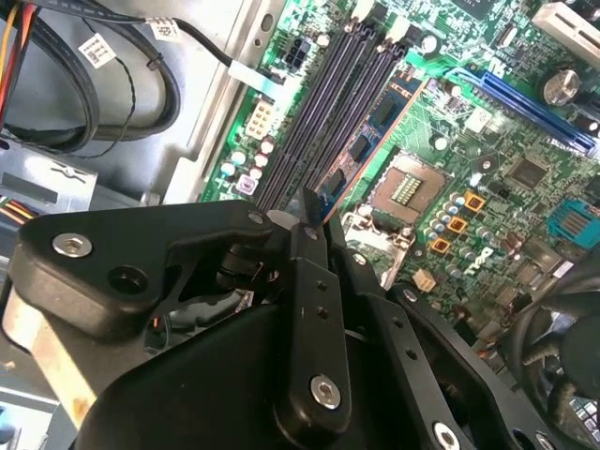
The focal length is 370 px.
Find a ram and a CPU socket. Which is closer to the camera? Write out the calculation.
Ram: pixel (373, 132), depth: about 13.8 cm
CPU socket: pixel (404, 192), depth: about 24.4 cm
Depths: 13.8 < 24.4
Answer: ram
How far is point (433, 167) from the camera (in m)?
0.235
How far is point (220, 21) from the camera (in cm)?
20.7
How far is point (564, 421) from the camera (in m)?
0.191
